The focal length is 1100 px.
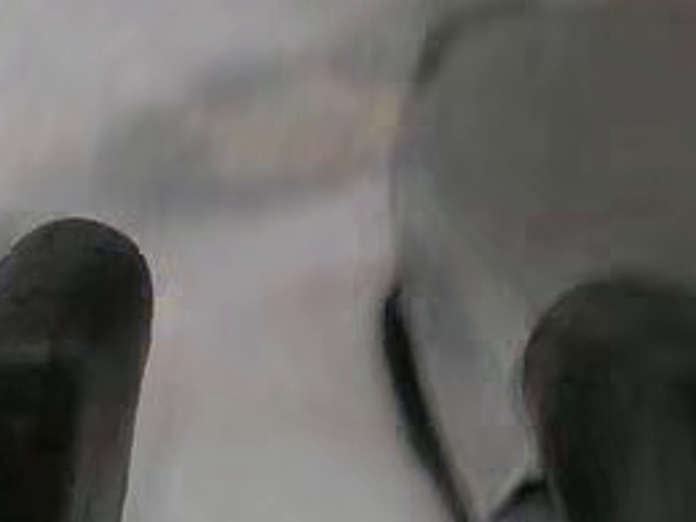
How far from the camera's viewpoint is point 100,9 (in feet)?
1.83

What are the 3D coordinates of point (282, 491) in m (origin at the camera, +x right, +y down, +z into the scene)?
(-0.034, 0.120, 0.569)

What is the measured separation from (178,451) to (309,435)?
69 mm

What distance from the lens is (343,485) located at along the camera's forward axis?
569mm

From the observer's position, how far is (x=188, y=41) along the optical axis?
0.56m

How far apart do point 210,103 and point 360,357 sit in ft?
0.50

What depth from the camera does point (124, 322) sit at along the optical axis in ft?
0.31

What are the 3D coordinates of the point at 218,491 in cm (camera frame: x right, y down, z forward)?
(-6.8, 12.1, 56.9)

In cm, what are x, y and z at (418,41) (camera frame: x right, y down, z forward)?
(3.6, -11.2, 55.8)

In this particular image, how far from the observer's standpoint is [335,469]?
1.866 ft

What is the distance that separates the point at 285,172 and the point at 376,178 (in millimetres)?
47

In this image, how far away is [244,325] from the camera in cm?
56.5

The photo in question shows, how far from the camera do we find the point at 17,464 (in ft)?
0.21

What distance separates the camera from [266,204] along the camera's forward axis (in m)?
0.56

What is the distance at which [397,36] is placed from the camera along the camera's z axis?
1.828 ft
